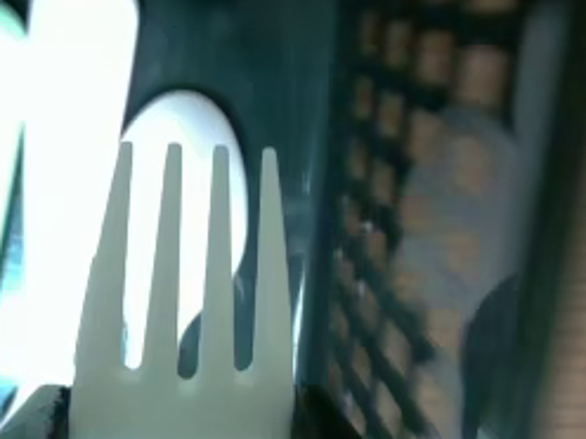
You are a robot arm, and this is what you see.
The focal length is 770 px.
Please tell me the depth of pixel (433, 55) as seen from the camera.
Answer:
It's roughly 12.6 centimetres from the lens.
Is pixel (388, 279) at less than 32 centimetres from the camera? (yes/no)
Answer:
Yes.
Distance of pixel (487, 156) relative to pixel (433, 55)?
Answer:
roughly 2.2 centimetres
